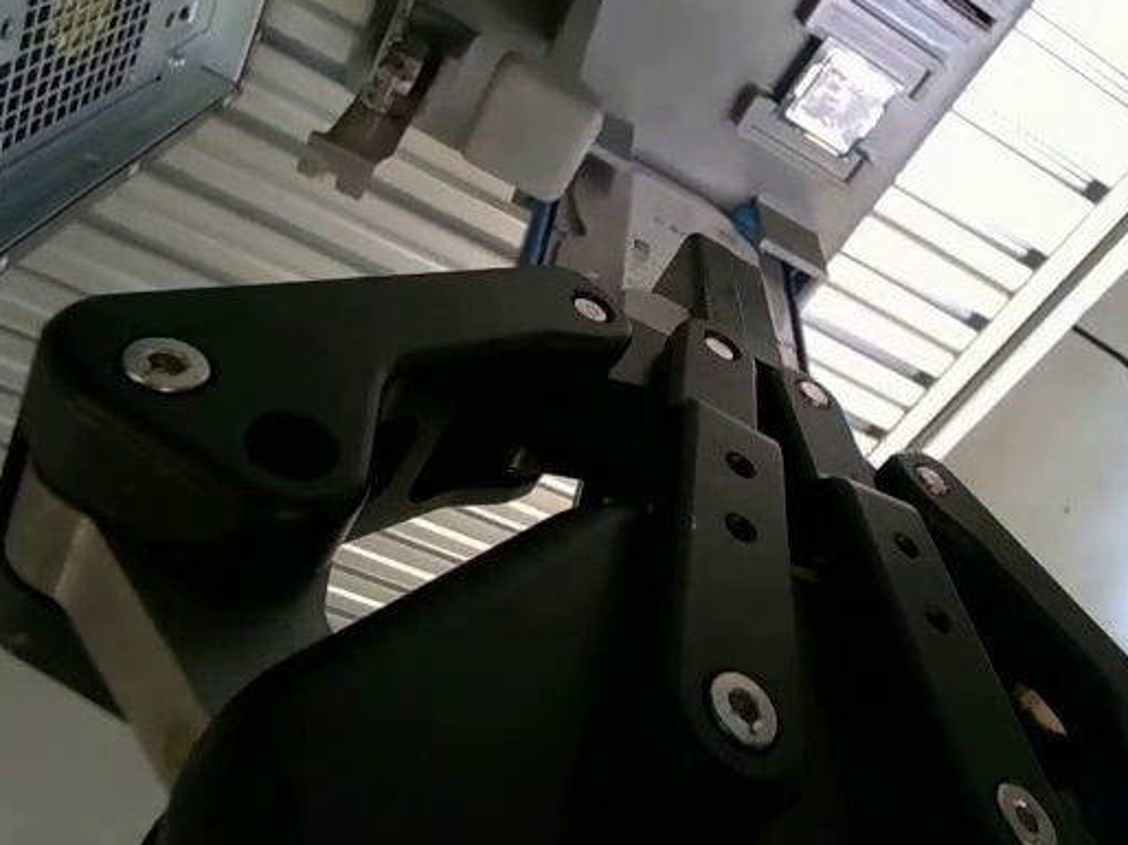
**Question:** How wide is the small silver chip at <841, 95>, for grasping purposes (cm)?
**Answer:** 3.5

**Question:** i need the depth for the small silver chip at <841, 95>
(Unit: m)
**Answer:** 0.337

